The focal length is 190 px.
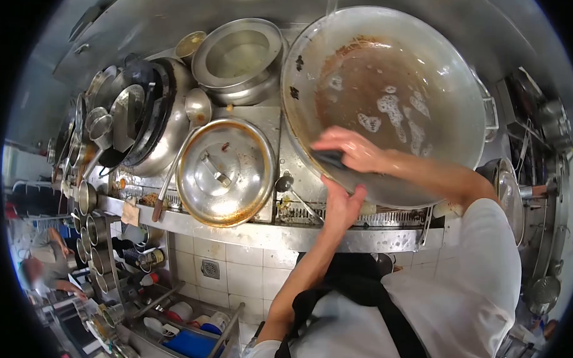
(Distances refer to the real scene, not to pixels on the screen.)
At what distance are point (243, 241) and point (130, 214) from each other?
0.538 meters

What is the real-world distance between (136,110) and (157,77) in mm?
173

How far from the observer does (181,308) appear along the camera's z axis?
3.587ft

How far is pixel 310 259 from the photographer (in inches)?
14.14

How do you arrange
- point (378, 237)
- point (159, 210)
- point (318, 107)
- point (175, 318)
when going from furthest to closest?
point (175, 318) → point (159, 210) → point (378, 237) → point (318, 107)

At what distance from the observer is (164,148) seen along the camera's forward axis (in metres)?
0.632

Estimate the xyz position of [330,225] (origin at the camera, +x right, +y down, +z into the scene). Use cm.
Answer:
(8.3, 8.8, 35.2)

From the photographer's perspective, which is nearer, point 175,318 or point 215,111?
point 215,111

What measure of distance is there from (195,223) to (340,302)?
52.8 cm

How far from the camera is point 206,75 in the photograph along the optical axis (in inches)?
22.11

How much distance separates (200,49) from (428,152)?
84.7 centimetres

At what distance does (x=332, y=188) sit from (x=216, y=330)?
1.347m

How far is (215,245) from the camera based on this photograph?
1408 millimetres

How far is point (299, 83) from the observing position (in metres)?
0.431

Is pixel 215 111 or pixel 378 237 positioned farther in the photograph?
pixel 215 111

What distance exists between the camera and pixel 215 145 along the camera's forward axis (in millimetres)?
610

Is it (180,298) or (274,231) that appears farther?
(180,298)

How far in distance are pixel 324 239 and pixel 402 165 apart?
21.1cm

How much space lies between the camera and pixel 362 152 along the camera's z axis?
1.152 ft

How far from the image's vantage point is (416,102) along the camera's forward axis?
1.501 feet

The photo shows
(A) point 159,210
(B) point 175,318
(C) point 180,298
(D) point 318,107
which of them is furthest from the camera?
(C) point 180,298

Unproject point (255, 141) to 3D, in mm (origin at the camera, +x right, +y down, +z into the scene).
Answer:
(-102, -120, 610)

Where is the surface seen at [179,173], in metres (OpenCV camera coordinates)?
(-0.388, -0.022, 0.624)
